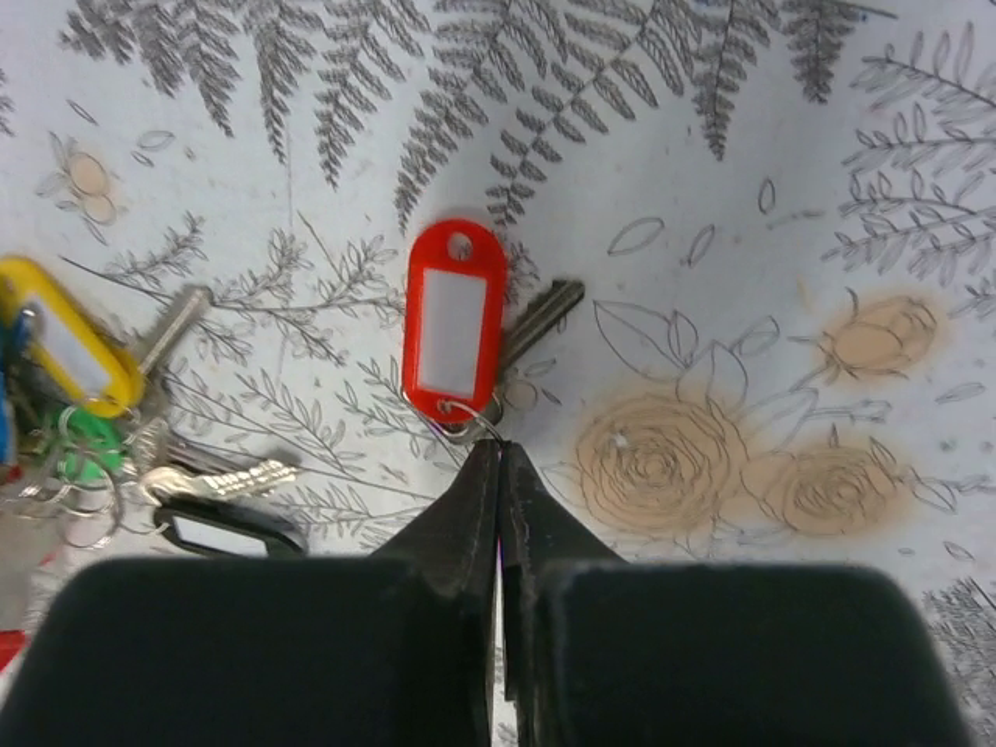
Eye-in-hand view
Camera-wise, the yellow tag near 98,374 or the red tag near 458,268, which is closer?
the red tag
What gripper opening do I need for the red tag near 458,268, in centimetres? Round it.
2 cm
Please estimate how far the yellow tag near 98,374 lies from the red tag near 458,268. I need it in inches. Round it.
4 in
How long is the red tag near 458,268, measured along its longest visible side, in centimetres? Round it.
5 cm
